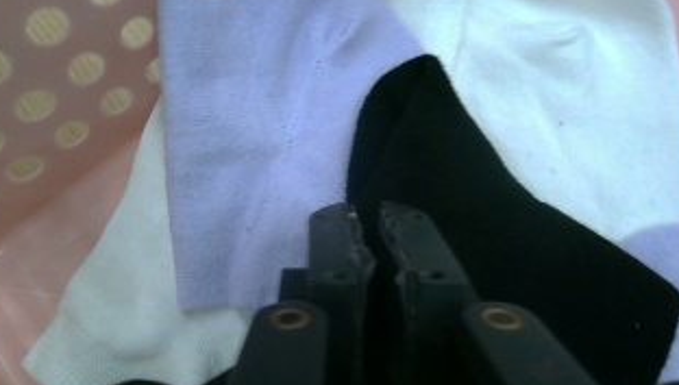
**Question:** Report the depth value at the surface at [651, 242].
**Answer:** 0.130 m

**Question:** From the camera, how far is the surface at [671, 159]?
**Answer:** 0.139 m

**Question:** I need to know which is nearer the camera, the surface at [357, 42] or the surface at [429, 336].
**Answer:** the surface at [429, 336]

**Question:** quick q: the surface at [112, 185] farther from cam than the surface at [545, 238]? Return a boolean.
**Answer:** true

